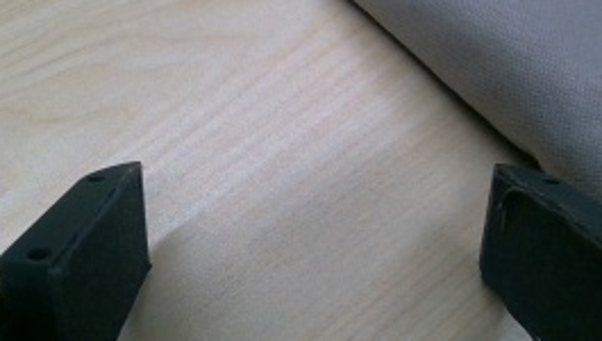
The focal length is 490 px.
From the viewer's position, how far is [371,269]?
0.105m

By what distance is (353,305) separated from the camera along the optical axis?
3.97 inches

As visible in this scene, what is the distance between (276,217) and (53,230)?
0.172 ft

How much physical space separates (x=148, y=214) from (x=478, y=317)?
0.073 metres

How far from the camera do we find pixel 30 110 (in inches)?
4.74

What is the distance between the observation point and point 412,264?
0.348 ft

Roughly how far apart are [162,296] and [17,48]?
83 mm

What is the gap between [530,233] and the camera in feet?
0.268

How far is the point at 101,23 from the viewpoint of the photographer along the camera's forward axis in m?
0.136

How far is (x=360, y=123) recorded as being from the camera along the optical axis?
0.123m

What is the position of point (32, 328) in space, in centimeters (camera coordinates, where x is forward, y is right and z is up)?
(5.9, -3.4, -2.0)

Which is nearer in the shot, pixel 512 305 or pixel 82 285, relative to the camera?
pixel 82 285

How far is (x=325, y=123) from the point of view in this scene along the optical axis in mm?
123

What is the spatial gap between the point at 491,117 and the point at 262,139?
54 mm

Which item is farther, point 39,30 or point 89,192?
point 39,30

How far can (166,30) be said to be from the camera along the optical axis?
0.445 feet

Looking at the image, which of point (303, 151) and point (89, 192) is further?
point (303, 151)

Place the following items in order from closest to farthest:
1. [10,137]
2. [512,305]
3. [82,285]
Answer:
[82,285] < [512,305] < [10,137]

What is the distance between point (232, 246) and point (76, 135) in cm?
4.9

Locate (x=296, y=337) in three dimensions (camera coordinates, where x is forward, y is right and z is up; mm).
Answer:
(97, -1, -33)

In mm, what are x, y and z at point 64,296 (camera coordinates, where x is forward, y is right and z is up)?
(59, -29, -16)

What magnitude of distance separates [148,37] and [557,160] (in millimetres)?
106

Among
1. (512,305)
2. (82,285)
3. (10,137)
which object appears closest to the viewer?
(82,285)
